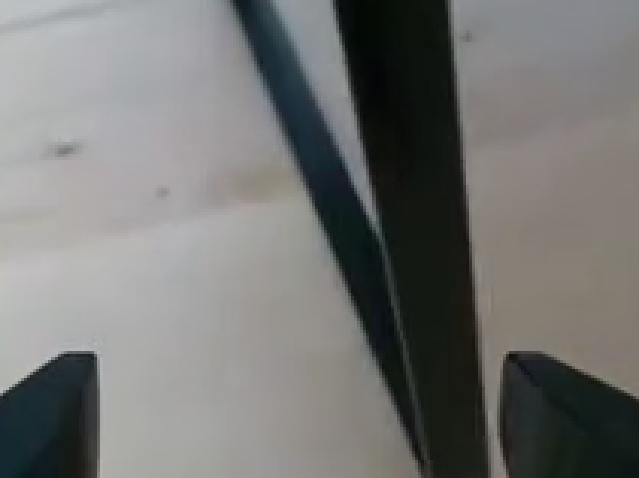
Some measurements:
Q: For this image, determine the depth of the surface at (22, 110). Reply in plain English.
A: 271mm or so.
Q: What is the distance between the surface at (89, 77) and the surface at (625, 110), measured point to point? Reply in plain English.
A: Roughly 145mm.
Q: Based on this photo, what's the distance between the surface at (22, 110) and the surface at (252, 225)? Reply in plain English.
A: 82mm
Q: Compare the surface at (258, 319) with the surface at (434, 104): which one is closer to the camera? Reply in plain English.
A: The surface at (434, 104), it seems.
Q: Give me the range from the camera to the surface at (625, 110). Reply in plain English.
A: It's about 250mm away.
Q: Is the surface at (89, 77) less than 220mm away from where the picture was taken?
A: no
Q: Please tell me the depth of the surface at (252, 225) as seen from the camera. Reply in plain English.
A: I'd estimate 238mm.
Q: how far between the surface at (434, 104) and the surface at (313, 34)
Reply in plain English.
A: It's about 171mm.
